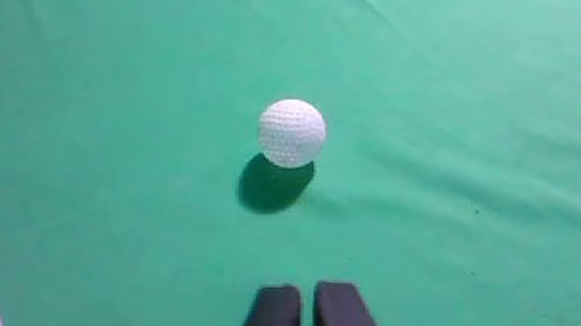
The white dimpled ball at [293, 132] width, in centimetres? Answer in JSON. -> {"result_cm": 3.7}
